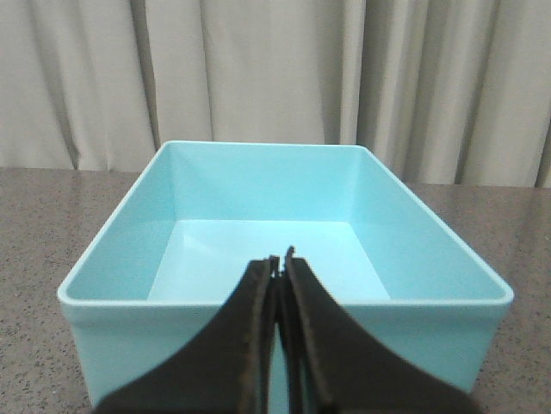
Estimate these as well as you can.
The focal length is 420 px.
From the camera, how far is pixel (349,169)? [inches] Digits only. 20.3
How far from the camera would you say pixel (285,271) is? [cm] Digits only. 11.6
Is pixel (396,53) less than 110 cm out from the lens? Yes.
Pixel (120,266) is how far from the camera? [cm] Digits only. 29.7
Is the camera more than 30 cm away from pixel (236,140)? Yes.
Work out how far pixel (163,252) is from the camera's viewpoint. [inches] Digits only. 17.3
